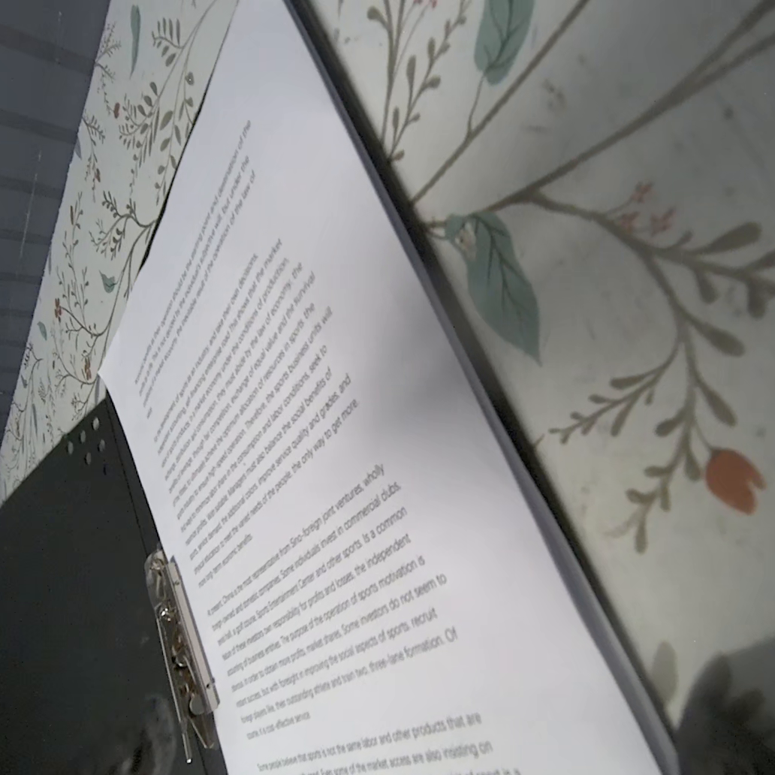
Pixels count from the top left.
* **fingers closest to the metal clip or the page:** the page
